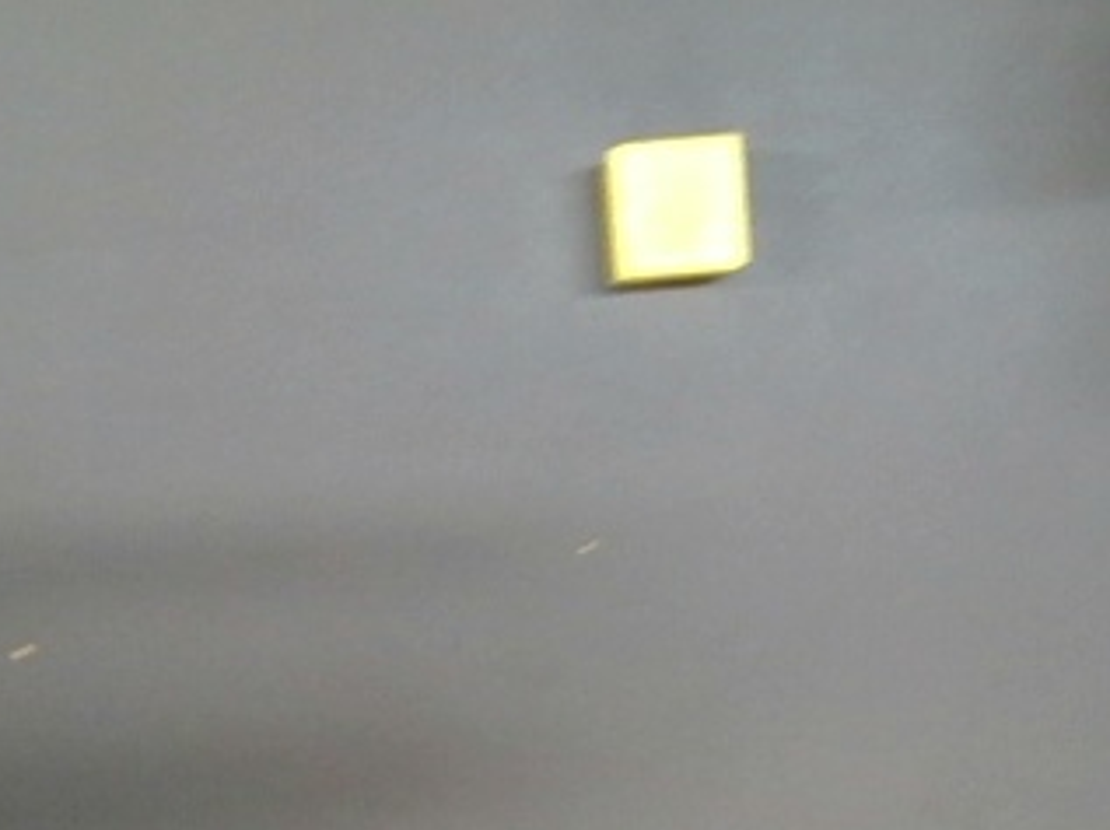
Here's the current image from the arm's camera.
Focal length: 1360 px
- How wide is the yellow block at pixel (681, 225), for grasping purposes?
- 5.3 cm
